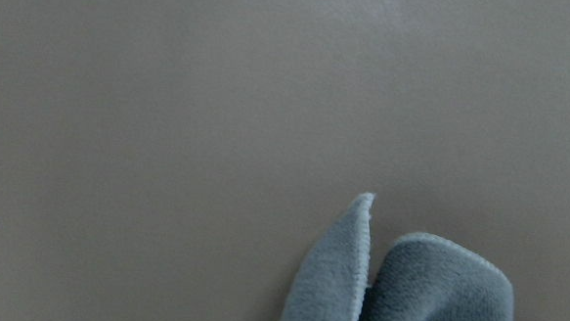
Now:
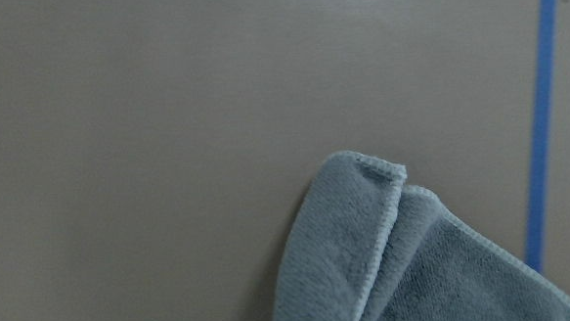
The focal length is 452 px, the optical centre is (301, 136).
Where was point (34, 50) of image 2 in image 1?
[158, 80]
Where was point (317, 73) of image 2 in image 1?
[416, 98]
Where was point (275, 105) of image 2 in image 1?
[379, 128]
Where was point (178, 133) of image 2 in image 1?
[292, 157]
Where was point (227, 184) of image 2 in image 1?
[338, 204]
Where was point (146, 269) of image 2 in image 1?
[268, 286]
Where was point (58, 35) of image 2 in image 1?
[178, 65]
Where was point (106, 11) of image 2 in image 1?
[221, 41]
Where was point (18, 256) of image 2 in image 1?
[152, 275]
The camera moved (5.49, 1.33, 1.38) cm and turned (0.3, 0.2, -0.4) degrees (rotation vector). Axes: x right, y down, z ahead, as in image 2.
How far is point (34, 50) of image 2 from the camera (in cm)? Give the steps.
In image 1: (158, 80)
Lens distortion: small
Corrected for the turn = (158, 80) rotated by (-0.3, -0.2, 0.4) degrees = (157, 81)
Parallax in x = 157 − 34 = 123 px
Pixels from centre = 157 − 301 = -144 px
Depth = (focal length × move right − pixels from centre × move ahead) / parallax = (452 × 5.49 − (-144) × 1.38) / 123 = (2481.48 − (-198.72)) / 123 = 2680.2 / 123 = 21.8 cm
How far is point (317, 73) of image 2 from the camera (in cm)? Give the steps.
In image 1: (416, 98)
Lens distortion: small
Corrected for the turn = (416, 98) rotated by (-0.3, -0.2, 0.4) degrees = (415, 101)
Parallax in x = 415 − 317 = 98 px
Pixels from centre = 415 − 301 = 114 px
Depth = (focal length × move right − pixels from centre × move ahead) / parallax = (452 × 5.49 − 114 × 1.38) / 98 = (2481.48 − 157.32) / 98 = 2324.16 / 98 = 23.7 cm
